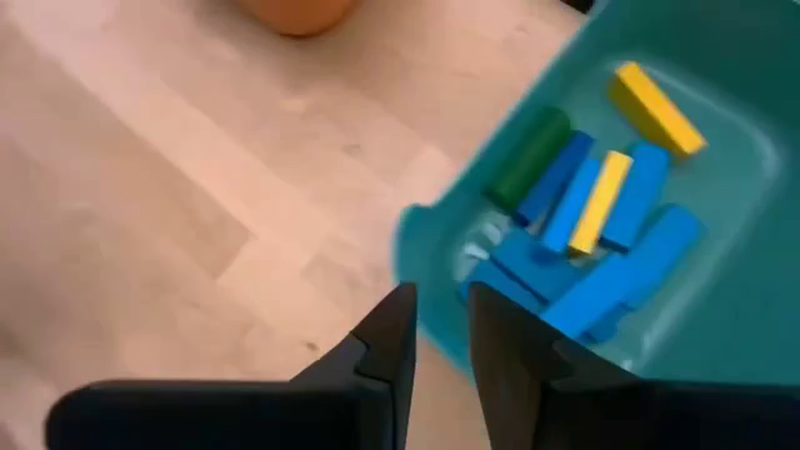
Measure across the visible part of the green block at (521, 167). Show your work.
True size ~ 7.8 cm
Edges: (495, 202), (563, 113)
Apparent size = sqrt((563 - 495)**2 + (202 - 113)**2) = 112 px
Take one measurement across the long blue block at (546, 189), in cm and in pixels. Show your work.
True size ~ 7.7 cm
Edges: (521, 223), (587, 135)
Apparent size = sqrt((587 - 521)**2 + (223 - 135)**2) = 110 px
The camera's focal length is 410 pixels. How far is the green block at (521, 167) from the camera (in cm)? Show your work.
Depth = focal length * true size / apparent size = 410 * 7.8 / 112 = 28.6 cm
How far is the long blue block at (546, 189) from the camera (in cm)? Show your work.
Depth = focal length * true size / apparent size = 410 * 7.7 / 110 = 28.7 cm
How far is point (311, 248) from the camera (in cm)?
31.0
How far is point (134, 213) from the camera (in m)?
0.333
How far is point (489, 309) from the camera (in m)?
0.086
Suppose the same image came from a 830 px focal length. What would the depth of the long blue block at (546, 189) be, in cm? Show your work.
Depth = focal length * true size / apparent size = 830 * 7.7 / 110 = 58.1 cm
